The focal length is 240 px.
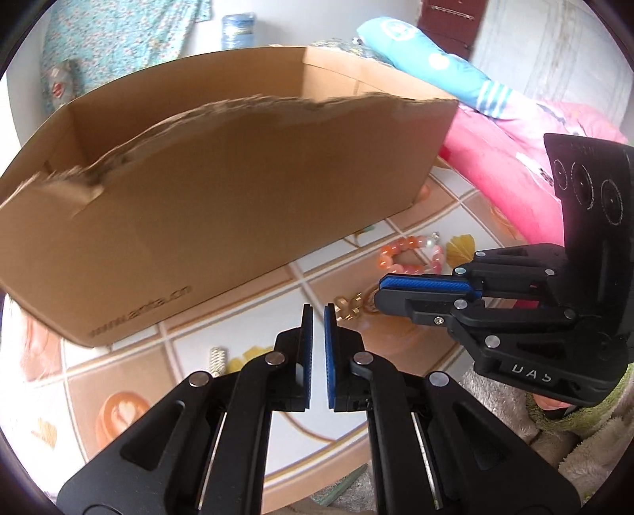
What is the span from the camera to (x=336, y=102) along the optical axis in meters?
0.09

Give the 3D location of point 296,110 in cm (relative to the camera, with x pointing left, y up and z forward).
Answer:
(0.8, 5.2, 7.9)

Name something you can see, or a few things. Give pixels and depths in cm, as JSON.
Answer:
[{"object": "tablecloth", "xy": [411, 348], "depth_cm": 13.7}, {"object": "torn-edged cardboard box", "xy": [238, 198], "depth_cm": 9.7}, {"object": "pink quilt", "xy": [495, 170], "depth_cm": 26.2}]

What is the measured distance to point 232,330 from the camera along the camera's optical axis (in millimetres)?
131

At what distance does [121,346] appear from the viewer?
0.11 m

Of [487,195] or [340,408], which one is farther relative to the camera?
[487,195]

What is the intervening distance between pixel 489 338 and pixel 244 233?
122mm

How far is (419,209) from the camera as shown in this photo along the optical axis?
22.2cm

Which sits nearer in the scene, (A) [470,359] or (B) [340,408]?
(B) [340,408]

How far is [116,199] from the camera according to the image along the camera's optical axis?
0.06 m

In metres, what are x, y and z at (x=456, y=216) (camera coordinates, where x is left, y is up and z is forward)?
(-0.141, 0.037, 0.221)

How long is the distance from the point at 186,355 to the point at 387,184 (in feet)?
0.56

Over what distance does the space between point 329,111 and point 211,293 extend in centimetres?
11.8

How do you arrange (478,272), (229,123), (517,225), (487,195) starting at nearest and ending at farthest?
1. (229,123)
2. (478,272)
3. (517,225)
4. (487,195)

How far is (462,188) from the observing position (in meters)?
0.25

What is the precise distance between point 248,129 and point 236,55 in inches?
9.08

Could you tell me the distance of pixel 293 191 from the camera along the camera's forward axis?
0.11 meters

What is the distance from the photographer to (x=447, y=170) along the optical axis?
26.4cm
